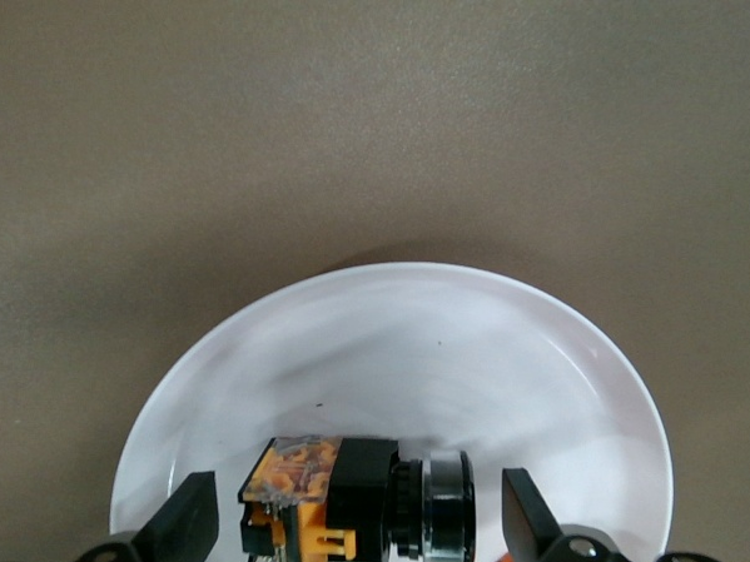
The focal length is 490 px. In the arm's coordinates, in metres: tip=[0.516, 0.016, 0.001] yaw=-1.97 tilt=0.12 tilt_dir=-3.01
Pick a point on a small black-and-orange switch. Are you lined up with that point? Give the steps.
Small black-and-orange switch: at (351, 506)
Going straight down, the gripper lands at: (358, 478)
Gap right in the image ≈ -0.003 m
Gap up in the image ≈ 0.009 m (as if seen from straight overhead; perspective puts the point's pixel below the landing spot)
Image right, in the arm's axes = (cos(yaw), sin(yaw)) = (cos(-1.97), sin(-1.97)) = (-0.389, -0.921)
Image up, in the arm's axes = (-sin(yaw), cos(yaw)) = (0.921, -0.389)
Move = gap right * image right + gap up * image up = -0.003 * (-0.389, -0.921) + 0.009 * (0.921, -0.389) = (0.009, -0.001) m
New position = tip + move = (0.516, 0.016) + (0.009, -0.001) = (0.525, 0.015) m
Length of the move = sqrt(0.009^2 + (-0.001)^2) = 0.009 m
Lined up (within 0.02 m)? 0.009 < 0.02, so yes
